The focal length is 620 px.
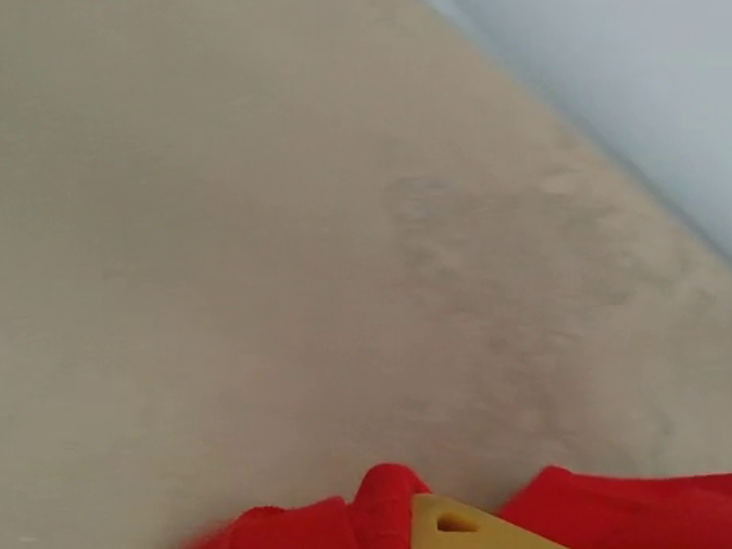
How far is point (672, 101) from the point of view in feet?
1.792

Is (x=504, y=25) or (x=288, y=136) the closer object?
(x=288, y=136)

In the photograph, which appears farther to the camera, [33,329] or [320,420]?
[320,420]

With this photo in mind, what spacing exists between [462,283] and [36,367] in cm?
21.7

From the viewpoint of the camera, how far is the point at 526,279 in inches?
15.18

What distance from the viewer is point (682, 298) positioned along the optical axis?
20.38 inches

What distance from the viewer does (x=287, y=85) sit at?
0.308m

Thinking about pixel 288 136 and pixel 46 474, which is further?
pixel 288 136

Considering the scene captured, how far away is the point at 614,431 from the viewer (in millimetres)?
401

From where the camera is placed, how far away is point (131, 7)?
0.268 m

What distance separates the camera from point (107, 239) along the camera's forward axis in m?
0.234

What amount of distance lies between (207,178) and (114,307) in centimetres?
7.0

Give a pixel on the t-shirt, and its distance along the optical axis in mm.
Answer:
[373,534], 78 mm

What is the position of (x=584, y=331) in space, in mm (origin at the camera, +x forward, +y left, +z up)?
(411, -150, -39)

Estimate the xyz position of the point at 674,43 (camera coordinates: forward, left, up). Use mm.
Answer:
(495, -253, 190)

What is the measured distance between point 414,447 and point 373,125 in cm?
17.2

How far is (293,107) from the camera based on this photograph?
1.009 feet

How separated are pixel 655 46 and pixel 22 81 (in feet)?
1.541
